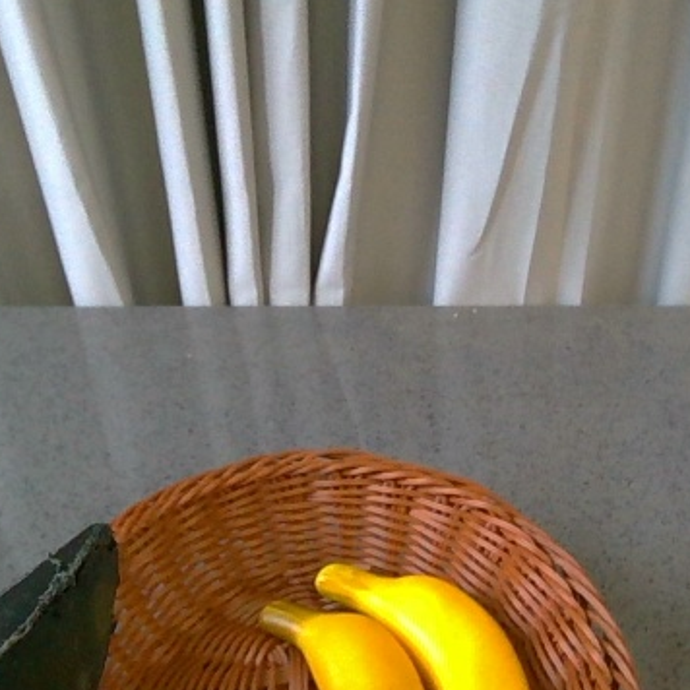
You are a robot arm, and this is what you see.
**Question:** distance camera the long banana located at column 466, row 659
Use m.
**Answer:** 0.29

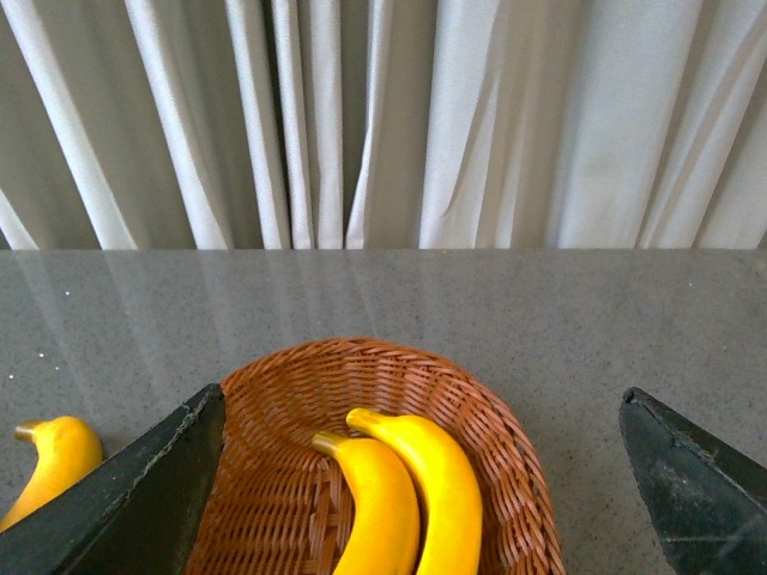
**Question:** distance camera the long banana located at column 438, row 464
Use m.
**Answer:** 0.29

